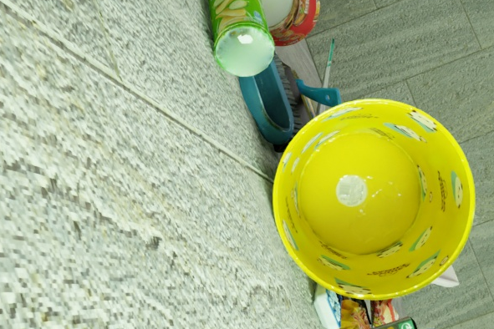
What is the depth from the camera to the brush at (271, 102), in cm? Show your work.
Edges: (259, 73), (284, 146)
True size across the line of sight ≈ 10.1 cm
Size in the image = √((284 - 259)² + (146 - 73)²) = 77 px
Focal length ≈ 770 px
Depth = focal length × true size / size in the image = 770 × 10.1 / 77 = 101.0 cm
